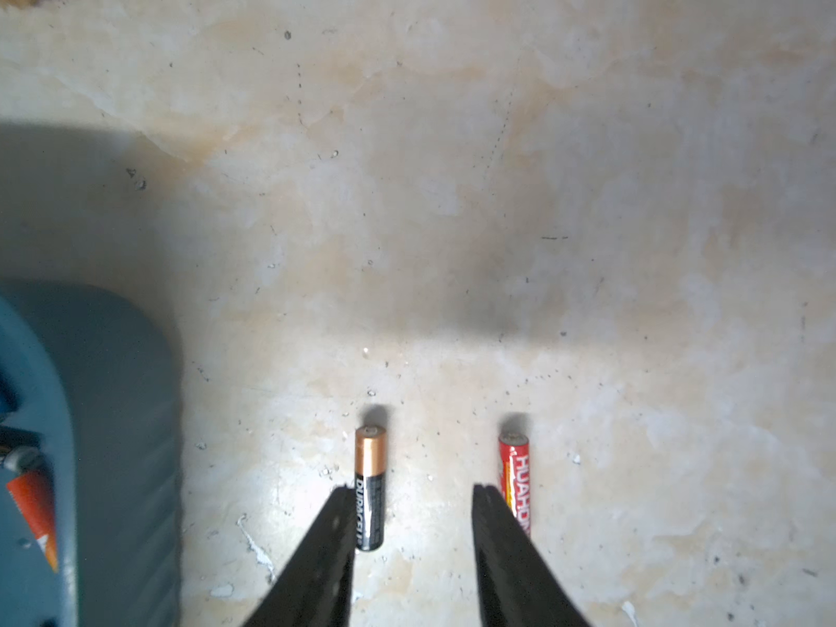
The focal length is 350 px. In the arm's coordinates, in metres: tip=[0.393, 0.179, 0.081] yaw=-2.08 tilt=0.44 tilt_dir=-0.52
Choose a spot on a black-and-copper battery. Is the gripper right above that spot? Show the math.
Black-and-copper battery: pixel (370, 478)
Where the gripper would land: (407, 423)
Error right in the image ≈ -0.016 m
Error up in the image ≈ -0.018 m
Image right, in the arm's axes = (cos(yaw), sin(yaw)) = (cos(-2.08), sin(-2.08)) = (-0.487, -0.873)
Image up, in the arm's axes = (-sin(yaw), cos(yaw)) = (0.873, -0.487)
Move = error right × image right + error up × image up = -0.016 × (-0.487, -0.873) + (-0.018) × (0.873, -0.487) = (-0.008, 0.023) m
Goal = tip + move = (0.393, 0.179) + (-0.008, 0.023) = (0.385, 0.202) m
Distance to move = √((-0.008)² + 0.023²) = 0.024 m
Lined up (within 0.02 m)? 0.024 ≥ 0.02, so no
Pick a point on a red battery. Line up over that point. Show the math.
Red battery: pixel (515, 468)
Where the gripper would land: (407, 423)
Error right in the image ≈ 0.046 m
Error up in the image ≈ -0.014 m
Image right, in the arm's axes = (cos(yaw), sin(yaw)) = (cos(-2.08), sin(-2.08)) = (-0.487, -0.873)
Image up, in the arm's axes = (-sin(yaw), cos(yaw)) = (0.873, -0.487)
Move = error right × image right + error up × image up = 0.046 × (-0.487, -0.873) + (-0.014) × (0.873, -0.487) = (-0.035, -0.033) m
Goal = tip + move = (0.393, 0.179) + (-0.035, -0.033) = (0.358, 0.146) m
Distance to move = √((-0.035)² + (-0.033)²) = 0.048 m
Lined up already (within 0.02 m)? 0.048 ≥ 0.02, so no
